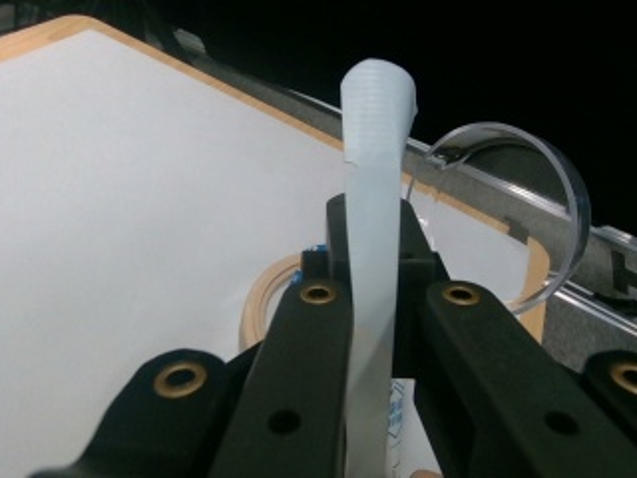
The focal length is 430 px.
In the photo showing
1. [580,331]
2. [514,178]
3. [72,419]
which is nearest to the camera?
[514,178]

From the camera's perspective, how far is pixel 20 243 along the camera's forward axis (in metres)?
0.288

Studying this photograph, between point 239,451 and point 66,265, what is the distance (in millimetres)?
283

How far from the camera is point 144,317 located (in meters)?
0.274

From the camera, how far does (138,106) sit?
40.4cm

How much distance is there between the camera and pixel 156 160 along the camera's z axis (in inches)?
14.32

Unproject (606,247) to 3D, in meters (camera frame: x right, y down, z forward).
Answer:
(0.988, 0.031, 1.433)

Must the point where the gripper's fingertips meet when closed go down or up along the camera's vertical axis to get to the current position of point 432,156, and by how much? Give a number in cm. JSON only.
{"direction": "up", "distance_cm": 3.9}

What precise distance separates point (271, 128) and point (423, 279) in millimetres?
364

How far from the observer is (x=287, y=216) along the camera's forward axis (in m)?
0.355

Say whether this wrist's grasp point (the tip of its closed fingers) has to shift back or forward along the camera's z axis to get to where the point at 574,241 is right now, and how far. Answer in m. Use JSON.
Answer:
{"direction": "forward", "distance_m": 0.034}

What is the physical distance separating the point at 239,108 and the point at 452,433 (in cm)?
41.3

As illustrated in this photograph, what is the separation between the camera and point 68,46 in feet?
1.445

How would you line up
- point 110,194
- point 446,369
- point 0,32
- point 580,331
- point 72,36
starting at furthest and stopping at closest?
point 0,32 > point 580,331 > point 72,36 > point 110,194 > point 446,369

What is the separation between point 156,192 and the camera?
13.45 inches

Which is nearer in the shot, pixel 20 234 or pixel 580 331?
pixel 20 234

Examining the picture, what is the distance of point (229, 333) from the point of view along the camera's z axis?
278 mm

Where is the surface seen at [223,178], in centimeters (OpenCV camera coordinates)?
(-7.9, -5.1, 36.7)

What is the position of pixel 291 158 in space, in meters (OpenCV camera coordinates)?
(-0.024, -0.075, 0.403)

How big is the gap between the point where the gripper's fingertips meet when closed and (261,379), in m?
0.059

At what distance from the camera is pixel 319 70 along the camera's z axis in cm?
130.6

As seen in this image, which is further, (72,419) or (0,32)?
(0,32)

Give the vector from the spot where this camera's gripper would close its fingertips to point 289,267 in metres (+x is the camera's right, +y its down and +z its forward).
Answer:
(-0.028, 0.012, 0.096)

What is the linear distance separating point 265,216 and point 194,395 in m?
0.296

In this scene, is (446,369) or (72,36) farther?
(72,36)

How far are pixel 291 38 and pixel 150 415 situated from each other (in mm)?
1369

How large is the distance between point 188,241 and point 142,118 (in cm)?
14.9
